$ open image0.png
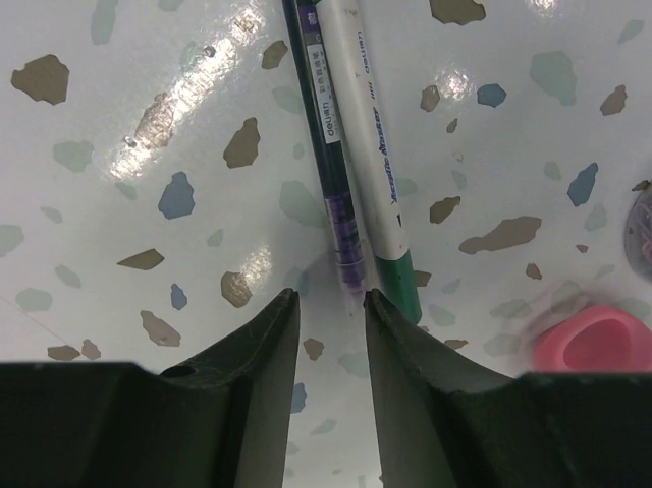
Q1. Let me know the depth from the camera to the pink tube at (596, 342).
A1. Approx. 14.1 centimetres

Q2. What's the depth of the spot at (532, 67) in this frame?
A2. Approx. 13.2 centimetres

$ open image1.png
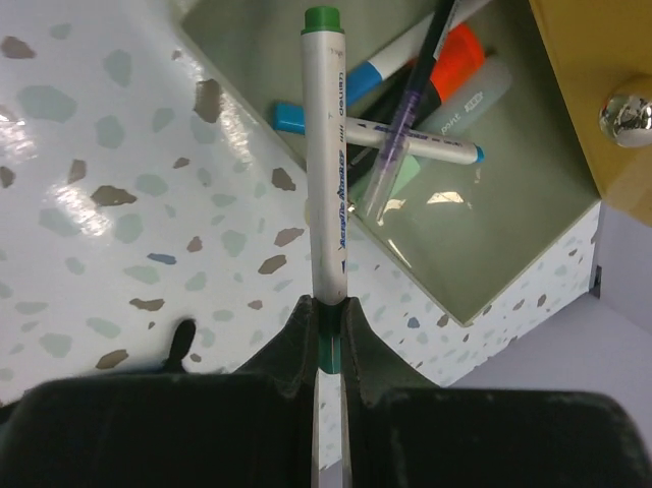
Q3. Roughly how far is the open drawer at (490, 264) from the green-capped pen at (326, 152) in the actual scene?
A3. Approx. 17.1 centimetres

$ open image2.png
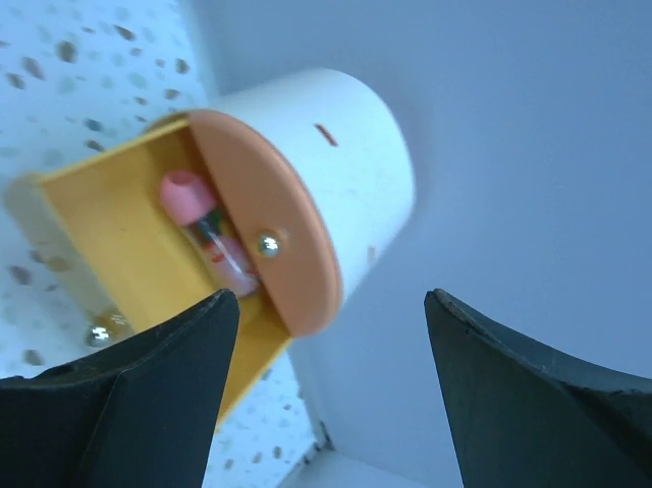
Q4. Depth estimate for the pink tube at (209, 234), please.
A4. Approx. 34.3 centimetres

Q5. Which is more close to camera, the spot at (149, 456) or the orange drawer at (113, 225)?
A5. The spot at (149, 456)

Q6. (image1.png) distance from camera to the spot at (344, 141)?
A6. Approx. 11.2 centimetres

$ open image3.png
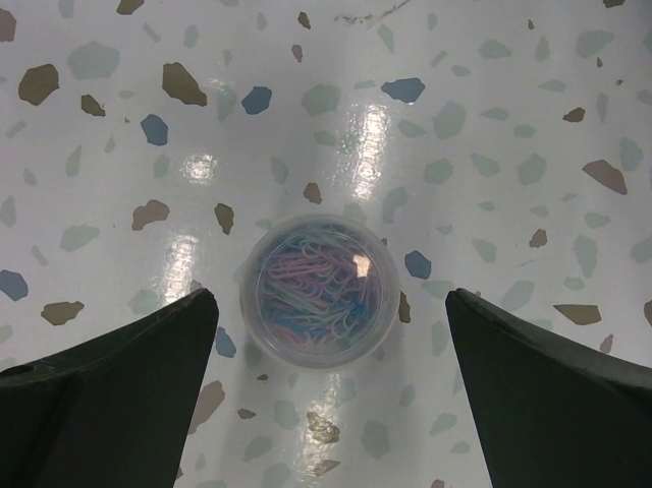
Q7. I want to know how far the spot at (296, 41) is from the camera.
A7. Approx. 19.8 centimetres

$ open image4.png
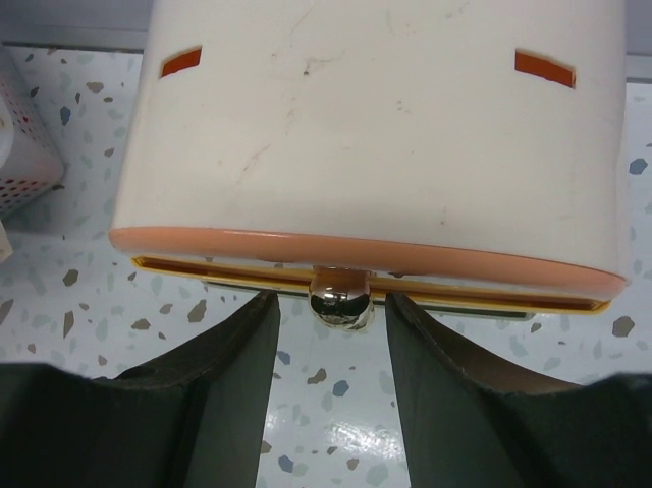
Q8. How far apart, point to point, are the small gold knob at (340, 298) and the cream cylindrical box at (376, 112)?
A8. Approx. 6.5 centimetres

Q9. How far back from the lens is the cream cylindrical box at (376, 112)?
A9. Approx. 10.8 centimetres

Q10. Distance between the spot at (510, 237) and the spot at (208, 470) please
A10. Approx. 8.8 centimetres

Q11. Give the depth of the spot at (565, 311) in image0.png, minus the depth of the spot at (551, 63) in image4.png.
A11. 5.1 centimetres

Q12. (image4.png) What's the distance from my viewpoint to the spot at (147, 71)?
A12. Approx. 14.8 centimetres

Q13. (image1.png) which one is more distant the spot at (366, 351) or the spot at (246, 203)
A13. The spot at (246, 203)

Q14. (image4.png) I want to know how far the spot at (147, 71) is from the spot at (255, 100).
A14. Approx. 6.1 centimetres

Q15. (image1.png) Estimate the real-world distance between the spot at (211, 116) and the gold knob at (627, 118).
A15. Approx. 17.9 centimetres

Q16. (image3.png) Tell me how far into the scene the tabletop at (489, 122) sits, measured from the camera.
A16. Approx. 20.5 centimetres

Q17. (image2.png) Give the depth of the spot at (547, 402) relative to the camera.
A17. Approx. 6.6 centimetres

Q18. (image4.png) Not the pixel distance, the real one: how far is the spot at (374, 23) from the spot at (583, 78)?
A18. Approx. 6.6 centimetres

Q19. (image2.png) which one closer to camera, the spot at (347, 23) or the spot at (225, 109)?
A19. The spot at (225, 109)

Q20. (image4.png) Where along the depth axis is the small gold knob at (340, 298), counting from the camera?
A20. Approx. 14.2 centimetres

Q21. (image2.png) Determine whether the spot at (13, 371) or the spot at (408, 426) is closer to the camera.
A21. The spot at (13, 371)

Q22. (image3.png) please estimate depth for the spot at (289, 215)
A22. Approx. 19.9 centimetres

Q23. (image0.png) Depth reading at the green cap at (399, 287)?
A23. Approx. 15.1 centimetres

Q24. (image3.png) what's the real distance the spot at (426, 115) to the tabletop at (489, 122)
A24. Approx. 3.3 centimetres

